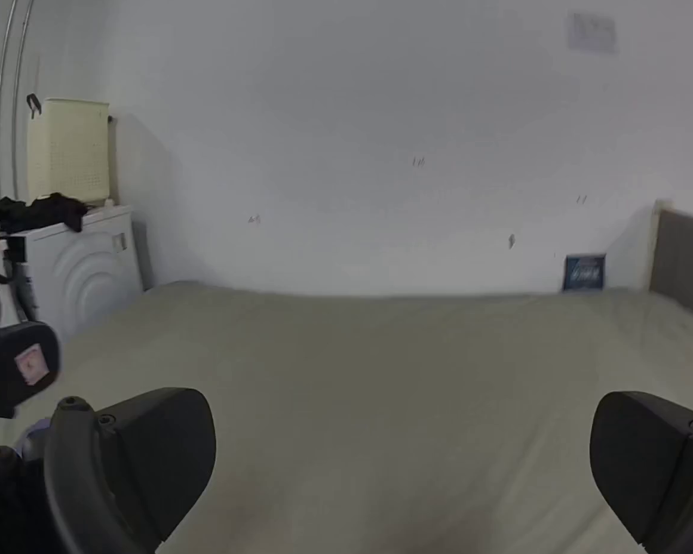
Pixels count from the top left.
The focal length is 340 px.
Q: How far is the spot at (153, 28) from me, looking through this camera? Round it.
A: 114 cm
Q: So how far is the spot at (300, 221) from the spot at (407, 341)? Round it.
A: 63 cm
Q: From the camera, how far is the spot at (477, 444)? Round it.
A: 51 cm
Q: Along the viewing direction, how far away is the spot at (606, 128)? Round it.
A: 88 cm
